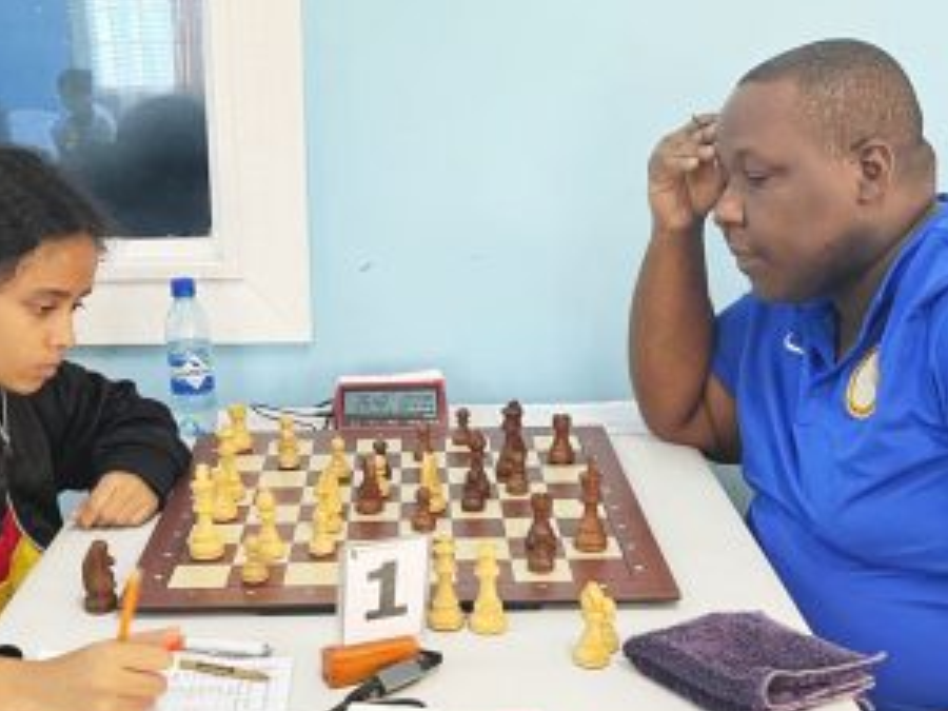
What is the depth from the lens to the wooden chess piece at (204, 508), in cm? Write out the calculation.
Opposite edges: (206, 465), (206, 562)
True size across the line of sight: about 11.0 cm
Size in pixels = 562 - 465 = 97 px
Focal length: about 1240 px
Depth = focal length * true size / size in pixels = 1240 * 11.0 / 97 = 140.6 cm
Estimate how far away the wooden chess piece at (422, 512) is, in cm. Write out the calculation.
Opposite edges: (428, 488), (420, 533)
True size across the line of sight: about 5.3 cm
Size in pixels = sqrt((428 - 420)^2 + (533 - 488)^2) = 46 px
Depth = focal length * true size / size in pixels = 1240 * 5.3 / 46 = 142.9 cm
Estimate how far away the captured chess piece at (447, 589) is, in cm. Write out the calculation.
Opposite edges: (445, 534), (445, 632)
True size across the line of sight: about 9.9 cm
Size in pixels = 632 - 534 = 98 px
Depth = focal length * true size / size in pixels = 1240 * 9.9 / 98 = 125.3 cm
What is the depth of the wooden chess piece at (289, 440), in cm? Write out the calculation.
Opposite edges: (289, 418), (289, 470)
True size across the line of sight: about 7.1 cm
Size in pixels = 470 - 418 = 52 px
Depth = focal length * true size / size in pixels = 1240 * 7.1 / 52 = 169.3 cm
